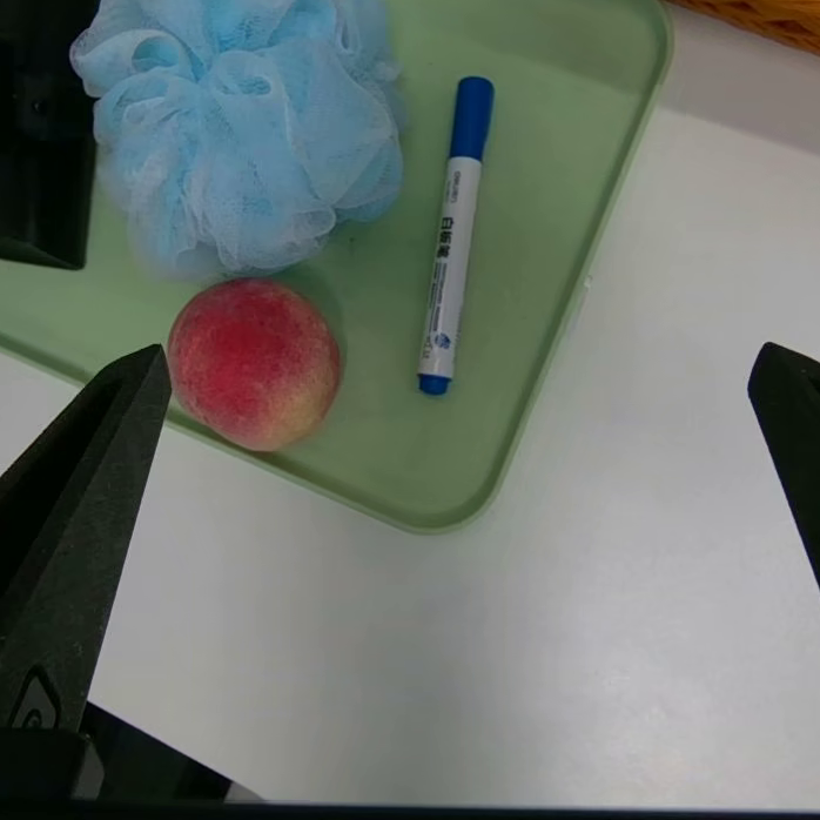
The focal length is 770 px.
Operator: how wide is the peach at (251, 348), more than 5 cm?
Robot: yes
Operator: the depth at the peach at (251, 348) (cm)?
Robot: approximately 30.2 cm
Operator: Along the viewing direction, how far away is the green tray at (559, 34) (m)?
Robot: approximately 0.358 m
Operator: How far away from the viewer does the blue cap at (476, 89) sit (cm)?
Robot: approximately 34.6 cm
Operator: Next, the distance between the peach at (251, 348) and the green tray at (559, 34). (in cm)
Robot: approximately 21.0 cm
